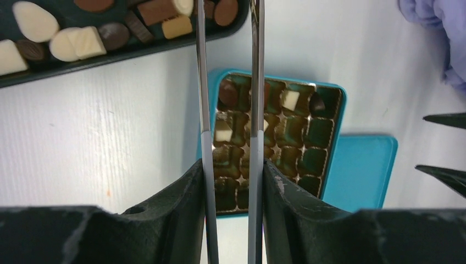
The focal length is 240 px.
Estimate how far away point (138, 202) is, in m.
0.315
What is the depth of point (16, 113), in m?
0.246
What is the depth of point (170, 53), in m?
0.282
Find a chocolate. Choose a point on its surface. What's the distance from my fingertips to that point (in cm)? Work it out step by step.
Where the fingertips would meet: at (233, 162), depth ≈ 14.9 cm
Chocolate: at (114, 32), depth ≈ 24.2 cm
Ahead = object depth − fingertip depth = 24.2 − 14.9 = 9.3 cm
Right of the fingertips ≈ -12.4 cm
Down from the fingertips ≈ -12.1 cm
Distance = √(ahead² + right² + down²) = √(9.3² + (-12.4)² + (-12.1)²) = 19.7 cm
